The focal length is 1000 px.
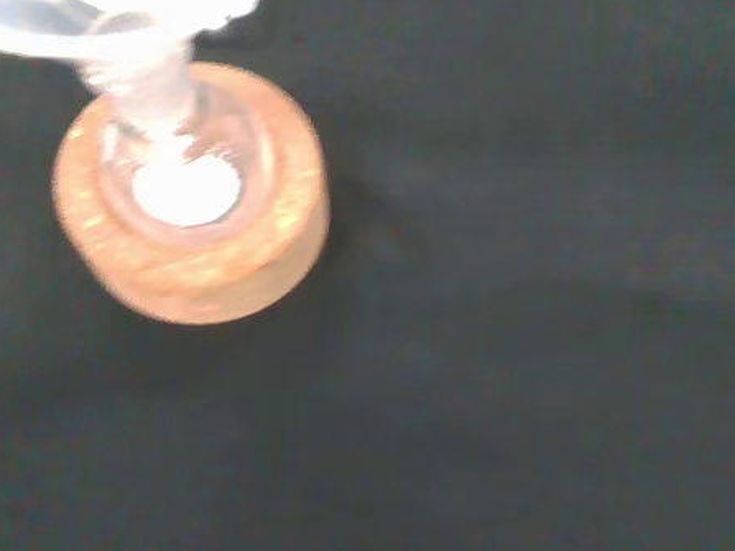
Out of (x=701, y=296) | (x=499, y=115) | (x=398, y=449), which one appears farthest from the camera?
(x=499, y=115)

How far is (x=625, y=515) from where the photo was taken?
29.5 cm

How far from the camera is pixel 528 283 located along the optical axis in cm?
32.6

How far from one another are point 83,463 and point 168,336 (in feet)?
0.149

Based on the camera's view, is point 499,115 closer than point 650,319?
No

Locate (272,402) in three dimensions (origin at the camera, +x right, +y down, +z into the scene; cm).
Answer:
(-2.9, 3.9, 31.0)

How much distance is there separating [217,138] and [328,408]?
0.287 ft

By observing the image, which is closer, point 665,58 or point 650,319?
point 650,319

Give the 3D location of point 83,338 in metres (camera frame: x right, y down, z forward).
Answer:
(-0.088, 0.020, 0.318)

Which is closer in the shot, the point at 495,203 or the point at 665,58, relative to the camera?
the point at 495,203

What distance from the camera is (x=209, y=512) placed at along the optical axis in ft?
0.972

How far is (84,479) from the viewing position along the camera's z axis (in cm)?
30.0

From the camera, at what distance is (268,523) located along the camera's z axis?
0.295m

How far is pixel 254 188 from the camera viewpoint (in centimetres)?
30.7

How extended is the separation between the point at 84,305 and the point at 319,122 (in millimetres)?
100

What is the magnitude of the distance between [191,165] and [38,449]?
0.096 m

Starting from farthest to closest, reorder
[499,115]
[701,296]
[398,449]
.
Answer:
[499,115] → [701,296] → [398,449]

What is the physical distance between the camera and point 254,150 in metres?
0.306

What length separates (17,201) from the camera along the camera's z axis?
33.8 cm

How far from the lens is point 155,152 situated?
286 mm

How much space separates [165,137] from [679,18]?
202 mm

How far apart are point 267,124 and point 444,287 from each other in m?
0.076

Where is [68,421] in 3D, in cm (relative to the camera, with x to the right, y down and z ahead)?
(-9.0, 4.4, 30.7)
